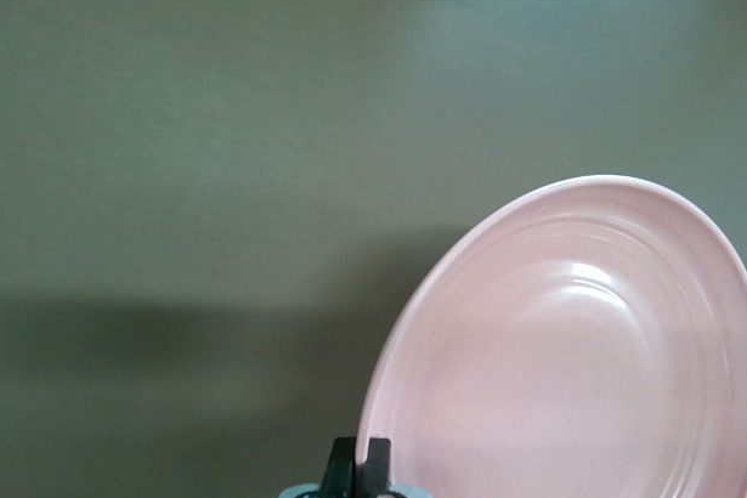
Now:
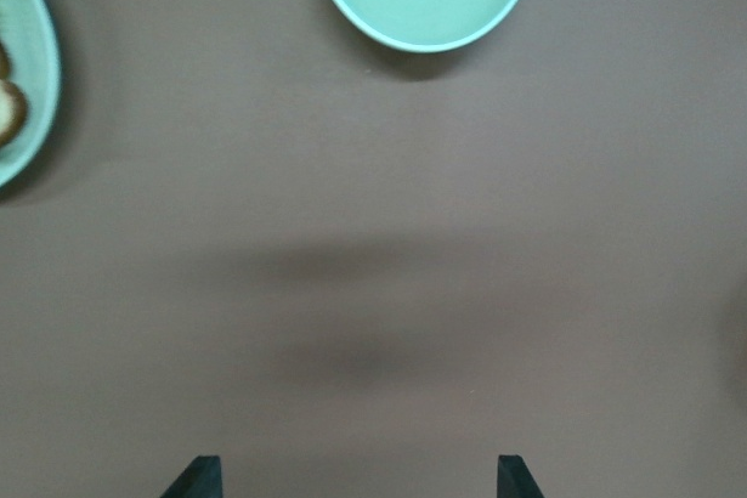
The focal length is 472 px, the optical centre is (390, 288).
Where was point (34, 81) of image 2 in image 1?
out of view
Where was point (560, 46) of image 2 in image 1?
[563, 21]
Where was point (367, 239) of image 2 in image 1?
[258, 198]
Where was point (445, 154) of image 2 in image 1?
[404, 104]
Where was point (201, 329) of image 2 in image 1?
out of view
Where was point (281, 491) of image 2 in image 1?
out of view
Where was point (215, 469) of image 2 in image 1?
on the gripper
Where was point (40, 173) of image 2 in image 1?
out of view
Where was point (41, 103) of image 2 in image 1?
out of view
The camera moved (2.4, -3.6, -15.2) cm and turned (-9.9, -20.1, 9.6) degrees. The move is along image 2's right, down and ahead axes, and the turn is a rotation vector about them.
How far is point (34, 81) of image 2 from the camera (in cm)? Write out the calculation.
In image 1: out of view, so can't triangulate
Estimated depth ~ 30.8 cm
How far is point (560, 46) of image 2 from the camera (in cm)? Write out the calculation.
In image 1: (563, 21)
Lens distortion: small
Corrected for the turn = (563, 21) rotated by (9.9, 20.1, -9.6) degrees = (757, -236)
Disparity in y = -236 - 46 = -282 px
Pixels from centre = -236 - 288 = -524 px
Depth = (focal length * move down - pixels from centre * move ahead) / disparity = (472 * (-3.6) - (-524) * (-15.2)) / (-282) = (-1699.2 - 7964.8) / (-282) = -9664 / (-282) = 34.3 cm
